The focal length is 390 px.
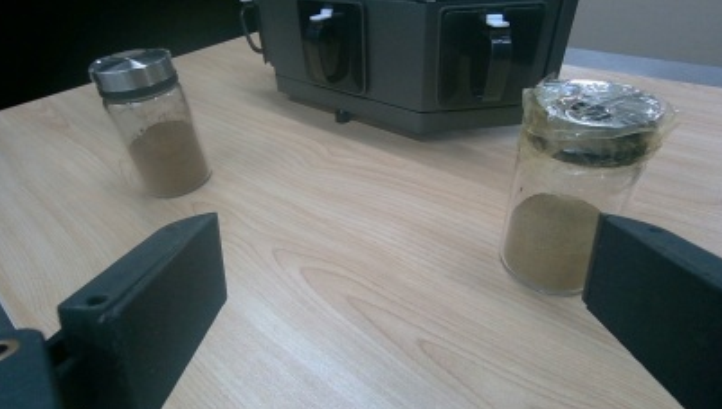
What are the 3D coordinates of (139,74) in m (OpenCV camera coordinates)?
(-0.179, -0.105, 0.317)

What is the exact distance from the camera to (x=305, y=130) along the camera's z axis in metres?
0.479

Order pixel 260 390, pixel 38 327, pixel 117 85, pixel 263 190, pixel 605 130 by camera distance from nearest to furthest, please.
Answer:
pixel 605 130
pixel 260 390
pixel 38 327
pixel 117 85
pixel 263 190

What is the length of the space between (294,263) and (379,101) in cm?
21.9

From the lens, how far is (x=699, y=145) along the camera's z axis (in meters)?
0.396

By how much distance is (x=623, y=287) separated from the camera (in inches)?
3.47

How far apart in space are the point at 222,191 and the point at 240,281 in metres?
0.128

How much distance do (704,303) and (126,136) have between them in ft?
1.283

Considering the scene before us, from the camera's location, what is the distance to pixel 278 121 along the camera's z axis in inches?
19.90

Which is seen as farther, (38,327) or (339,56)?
(339,56)

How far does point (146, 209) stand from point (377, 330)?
0.254m

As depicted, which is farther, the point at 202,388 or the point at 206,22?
the point at 206,22

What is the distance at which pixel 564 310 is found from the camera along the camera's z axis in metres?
0.249

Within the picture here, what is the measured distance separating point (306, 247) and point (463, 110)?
8.64 inches

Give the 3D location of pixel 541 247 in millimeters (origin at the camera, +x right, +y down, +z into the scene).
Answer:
(112, 27, 241)

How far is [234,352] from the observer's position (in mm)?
243

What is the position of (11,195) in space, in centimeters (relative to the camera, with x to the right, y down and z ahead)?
(-35.4, -0.9, 40.0)

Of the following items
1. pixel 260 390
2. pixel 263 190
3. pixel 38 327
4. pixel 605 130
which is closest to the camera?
pixel 605 130

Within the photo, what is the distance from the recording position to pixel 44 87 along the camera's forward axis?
2.070 feet

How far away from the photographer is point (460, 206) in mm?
343

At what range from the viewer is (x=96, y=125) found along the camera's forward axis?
0.528 m

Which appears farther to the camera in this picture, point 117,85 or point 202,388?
point 117,85

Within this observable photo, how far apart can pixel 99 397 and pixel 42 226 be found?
1.265 feet
